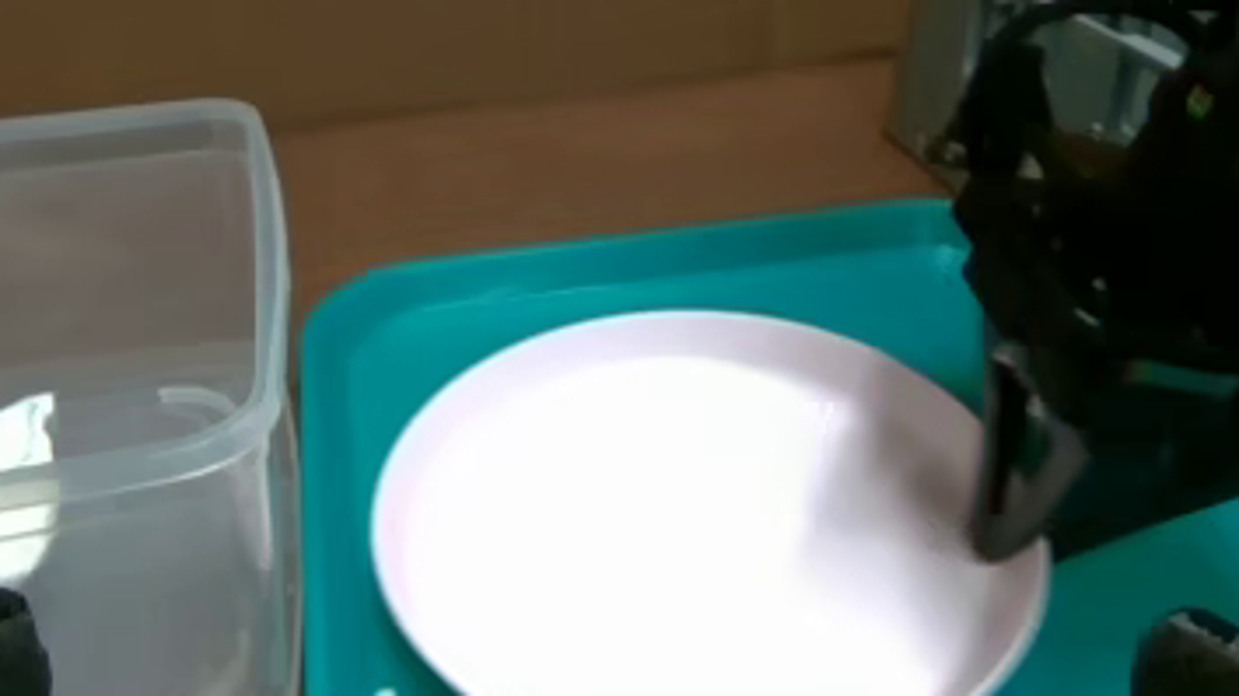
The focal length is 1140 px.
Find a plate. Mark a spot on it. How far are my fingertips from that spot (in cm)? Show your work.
Where the fingertips would meet: at (583, 654), depth ≈ 9.5 cm
Plate: at (687, 582), depth ≈ 31.9 cm
Ahead = object depth - fingertip depth = 31.9 - 9.5 = 22.4 cm
Right of the fingertips ≈ 2.7 cm
Down from the fingertips ≈ 5.9 cm
Total distance = sqrt(ahead^2 + right^2 + down^2) = sqrt(22.4^2 + 2.7^2 + 5.9^2) = 23.3 cm
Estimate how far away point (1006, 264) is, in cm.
27.4
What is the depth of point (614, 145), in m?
0.589
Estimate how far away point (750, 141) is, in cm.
59.2
